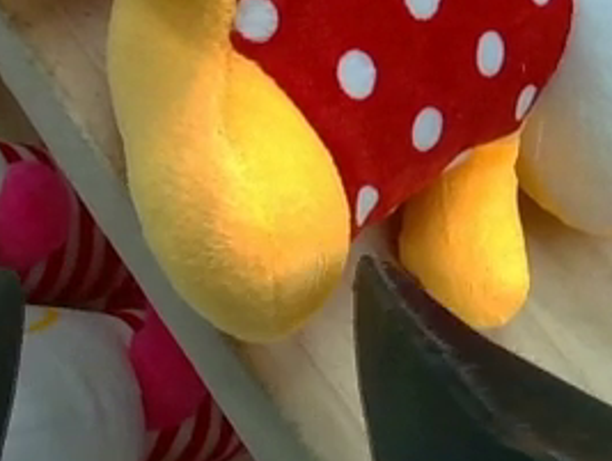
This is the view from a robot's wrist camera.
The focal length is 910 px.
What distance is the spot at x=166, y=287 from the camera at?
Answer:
17.7cm
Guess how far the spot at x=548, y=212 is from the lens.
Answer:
22.3cm
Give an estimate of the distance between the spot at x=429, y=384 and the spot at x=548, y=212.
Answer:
13.4cm
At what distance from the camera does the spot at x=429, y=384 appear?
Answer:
9.8cm
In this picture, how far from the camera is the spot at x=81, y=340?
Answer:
27.7cm
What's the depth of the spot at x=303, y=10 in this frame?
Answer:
14.7cm
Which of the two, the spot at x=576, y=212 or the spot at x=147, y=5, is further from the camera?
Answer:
the spot at x=576, y=212
